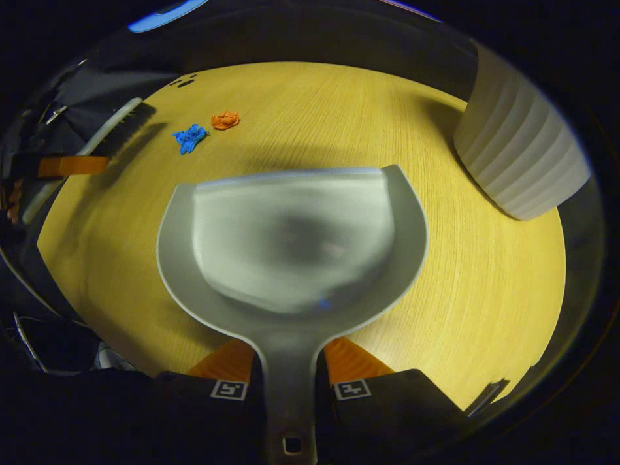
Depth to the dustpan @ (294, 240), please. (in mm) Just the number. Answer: 173
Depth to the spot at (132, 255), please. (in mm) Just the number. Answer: 168
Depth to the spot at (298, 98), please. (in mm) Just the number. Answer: 263
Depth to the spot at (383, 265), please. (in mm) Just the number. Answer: 159
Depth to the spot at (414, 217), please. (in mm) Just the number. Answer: 148
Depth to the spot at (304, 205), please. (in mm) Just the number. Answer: 181
